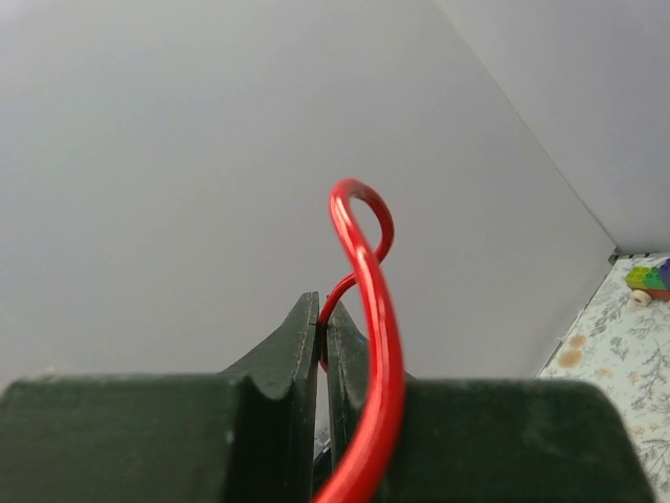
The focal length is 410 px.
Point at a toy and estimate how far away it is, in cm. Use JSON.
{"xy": [647, 282], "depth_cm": 66.1}
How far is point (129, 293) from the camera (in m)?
0.551
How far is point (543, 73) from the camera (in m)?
0.689
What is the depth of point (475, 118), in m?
0.748
